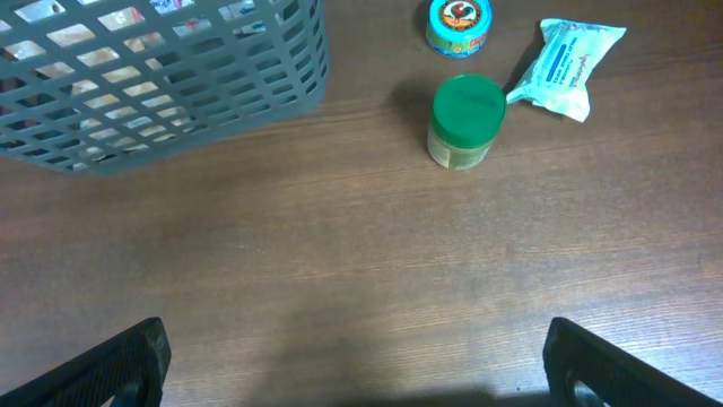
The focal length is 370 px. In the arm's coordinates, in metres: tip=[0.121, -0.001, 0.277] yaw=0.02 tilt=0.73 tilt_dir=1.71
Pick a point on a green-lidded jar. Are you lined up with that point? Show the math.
Green-lidded jar: at (470, 105)
Going straight down, the gripper lands at: (389, 319)
Offset right in the picture ≈ 0.080 m
Offset up in the picture ≈ 0.188 m
Picture right, in the arm's axes = (cos(yaw), sin(yaw)) = (cos(0.02), sin(0.02)) = (1.000, 0.020)
Picture up, in the arm's axes = (-sin(yaw), cos(yaw)) = (-0.020, 1.000)
Move = offset right * picture right + offset up * picture up = 0.080 * (1.000, 0.020) + 0.188 * (-0.020, 1.000) = (0.076, 0.190) m
Goal = tip + move = (0.121, -0.001) + (0.076, 0.190) = (0.197, 0.189) m
Length of the move = sqrt(0.076^2 + 0.190^2) = 0.205 m
Lined up (within 0.02 m)? 0.205 >= 0.02, so no
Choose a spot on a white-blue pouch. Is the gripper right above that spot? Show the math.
White-blue pouch: at (578, 41)
Going straight down, the gripper lands at: (389, 319)
Offset right in the picture ≈ 0.213 m
Offset up in the picture ≈ 0.291 m
Picture right, in the arm's axes = (cos(yaw), sin(yaw)) = (cos(0.02), sin(0.02)) = (1.000, 0.020)
Picture up, in the arm's axes = (-sin(yaw), cos(yaw)) = (-0.020, 1.000)
Move = offset right * picture right + offset up * picture up = 0.213 * (1.000, 0.020) + 0.291 * (-0.020, 1.000) = (0.207, 0.295) m
Goal = tip + move = (0.121, -0.001) + (0.207, 0.295) = (0.328, 0.294) m
Length of the move = sqrt(0.207^2 + 0.295^2) = 0.360 m
Lined up (within 0.02 m)? 0.360 >= 0.02, so no
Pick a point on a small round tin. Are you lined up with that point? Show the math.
Small round tin: at (460, 17)
Going straight down, the gripper lands at: (389, 319)
Offset right in the picture ≈ 0.090 m
Offset up in the picture ≈ 0.336 m
Picture right, in the arm's axes = (cos(yaw), sin(yaw)) = (cos(0.02), sin(0.02)) = (1.000, 0.020)
Picture up, in the arm's axes = (-sin(yaw), cos(yaw)) = (-0.020, 1.000)
Move = offset right * picture right + offset up * picture up = 0.090 * (1.000, 0.020) + 0.336 * (-0.020, 1.000) = (0.083, 0.338) m
Goal = tip + move = (0.121, -0.001) + (0.083, 0.338) = (0.204, 0.337) m
Length of the move = sqrt(0.083^2 + 0.338^2) = 0.348 m
Lined up (within 0.02 m)? 0.348 >= 0.02, so no
